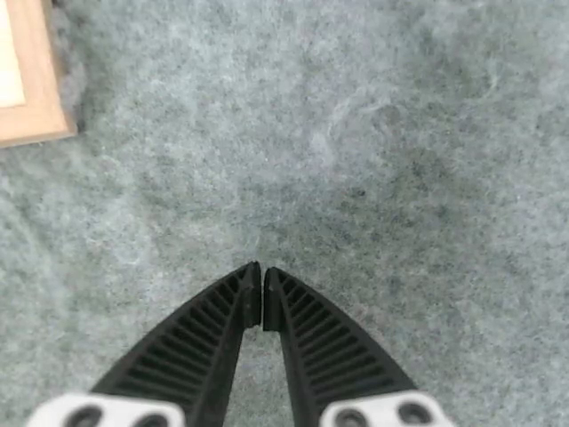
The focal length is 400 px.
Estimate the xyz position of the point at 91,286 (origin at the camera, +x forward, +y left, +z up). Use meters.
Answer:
(0.135, 0.068, -0.024)

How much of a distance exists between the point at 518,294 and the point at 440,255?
0.034 m

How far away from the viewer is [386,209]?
5.69 inches

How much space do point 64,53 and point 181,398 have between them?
0.117 metres

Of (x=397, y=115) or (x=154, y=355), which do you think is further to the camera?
(x=397, y=115)

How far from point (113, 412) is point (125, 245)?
0.074 metres

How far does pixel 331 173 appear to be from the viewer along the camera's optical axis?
142 mm

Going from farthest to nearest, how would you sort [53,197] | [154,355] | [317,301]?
[53,197] → [317,301] → [154,355]

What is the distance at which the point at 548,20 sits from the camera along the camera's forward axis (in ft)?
0.488

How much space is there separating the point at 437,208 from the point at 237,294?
8.1 centimetres

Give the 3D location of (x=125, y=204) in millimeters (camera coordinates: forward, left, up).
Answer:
(135, 56, 3)

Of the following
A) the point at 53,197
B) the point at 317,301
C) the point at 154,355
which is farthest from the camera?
the point at 53,197

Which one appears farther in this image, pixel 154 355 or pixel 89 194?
pixel 89 194

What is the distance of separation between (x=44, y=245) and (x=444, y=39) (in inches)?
6.12

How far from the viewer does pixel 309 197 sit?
0.465 ft

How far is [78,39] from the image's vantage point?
0.133 meters

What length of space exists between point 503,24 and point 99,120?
0.147m

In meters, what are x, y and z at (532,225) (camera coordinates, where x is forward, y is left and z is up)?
(0.151, -0.089, -0.004)

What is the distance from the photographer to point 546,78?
0.149m

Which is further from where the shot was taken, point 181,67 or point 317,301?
point 181,67

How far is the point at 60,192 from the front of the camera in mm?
133

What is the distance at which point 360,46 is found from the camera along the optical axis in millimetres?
142

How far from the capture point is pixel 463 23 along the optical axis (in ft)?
0.477
